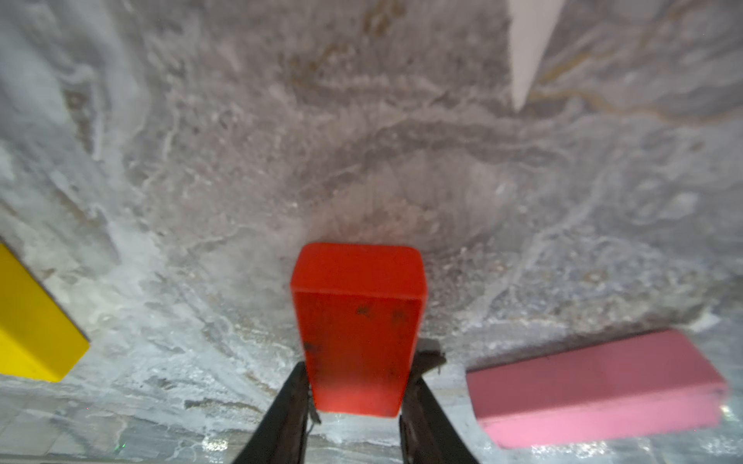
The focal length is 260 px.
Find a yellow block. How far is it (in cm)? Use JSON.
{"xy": [58, 347], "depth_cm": 8.9}
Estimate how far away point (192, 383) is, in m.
0.112
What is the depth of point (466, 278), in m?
0.066
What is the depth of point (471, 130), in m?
0.045
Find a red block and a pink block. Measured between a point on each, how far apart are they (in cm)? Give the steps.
Red block: pixel (357, 285), depth: about 5.4 cm
Pink block: pixel (641, 385), depth: about 6.7 cm
Gap in the image plane: about 7.8 cm
Depth gap = 6.7 - 5.4 = 1.3 cm
Straight-line distance = sqrt(gap in the image plane^2 + depth gap^2) = sqrt(7.8^2 + 1.3^2) = 7.9 cm
